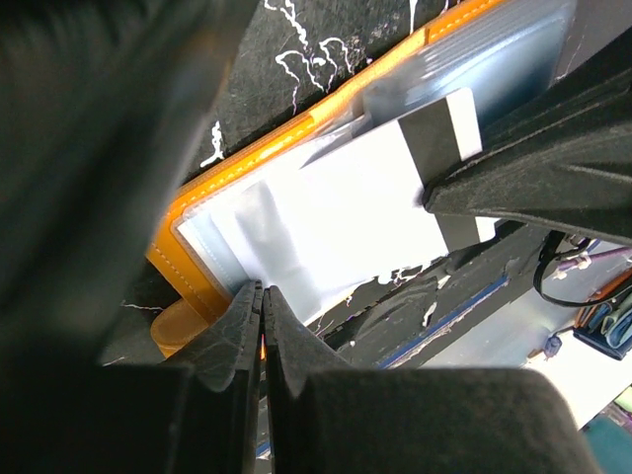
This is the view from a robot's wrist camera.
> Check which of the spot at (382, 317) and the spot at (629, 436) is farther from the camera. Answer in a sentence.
The spot at (629, 436) is further away.
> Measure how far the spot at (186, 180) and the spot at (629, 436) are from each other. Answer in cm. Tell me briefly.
Just about 286.5cm.
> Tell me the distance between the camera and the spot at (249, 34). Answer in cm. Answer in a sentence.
It's about 9.5cm away.
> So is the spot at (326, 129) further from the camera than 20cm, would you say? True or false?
false
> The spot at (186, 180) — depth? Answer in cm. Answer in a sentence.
It's about 10.9cm away.
